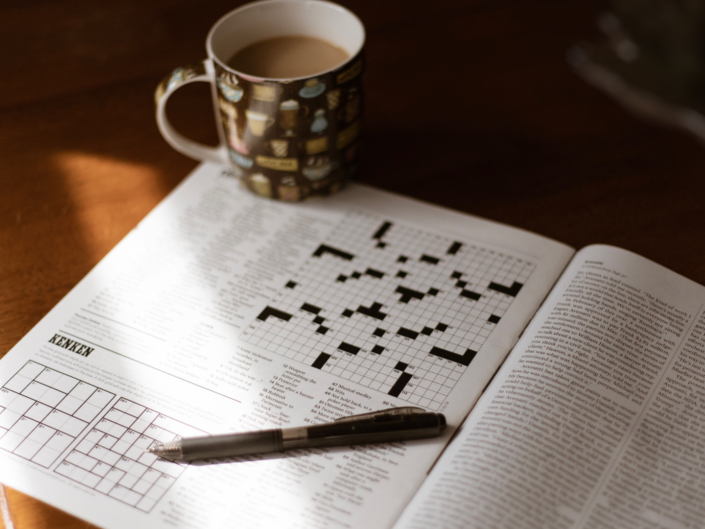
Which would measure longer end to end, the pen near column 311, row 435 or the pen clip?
I'd go with the pen.
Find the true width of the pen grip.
The pen grip: about 0.4 inches.
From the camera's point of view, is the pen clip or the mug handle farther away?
I think the mug handle.
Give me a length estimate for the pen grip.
It measures roughly 1.9 inches.
